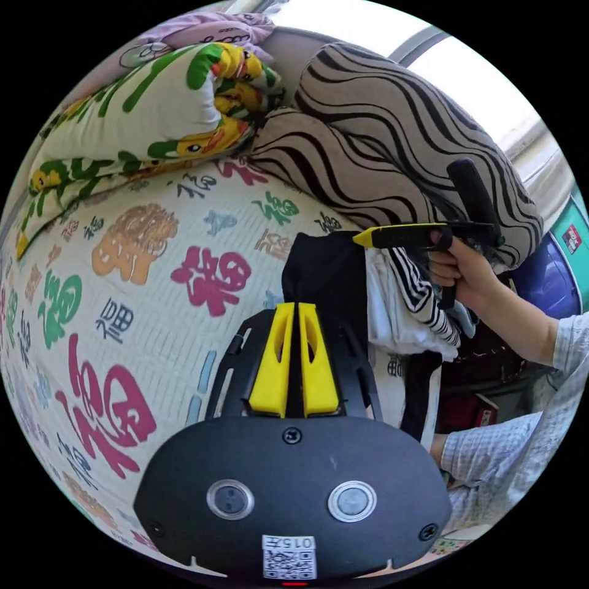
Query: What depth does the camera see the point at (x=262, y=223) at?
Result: About 33.7 centimetres from the camera.
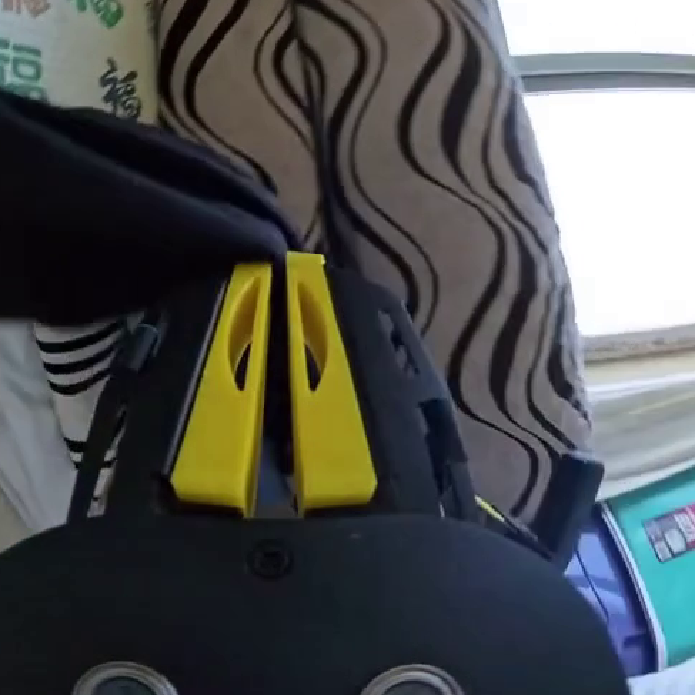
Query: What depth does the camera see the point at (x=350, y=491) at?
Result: About 7.0 centimetres from the camera.
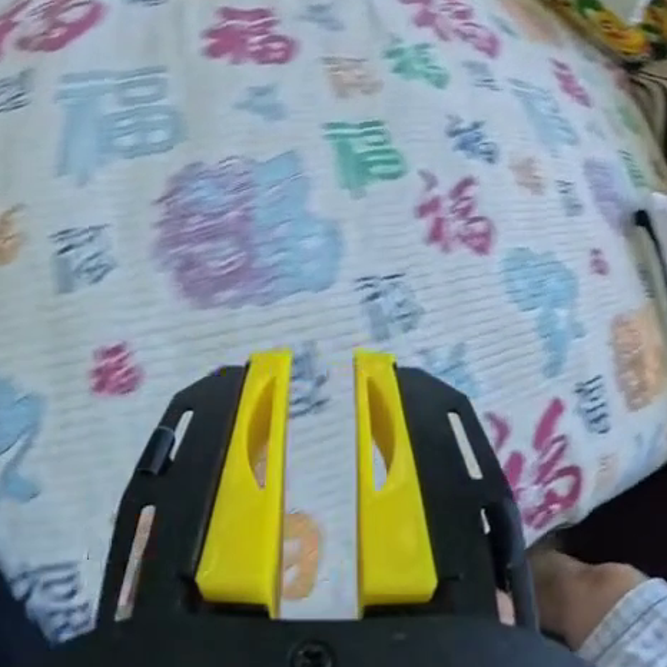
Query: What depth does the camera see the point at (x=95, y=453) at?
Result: About 29.6 centimetres from the camera.
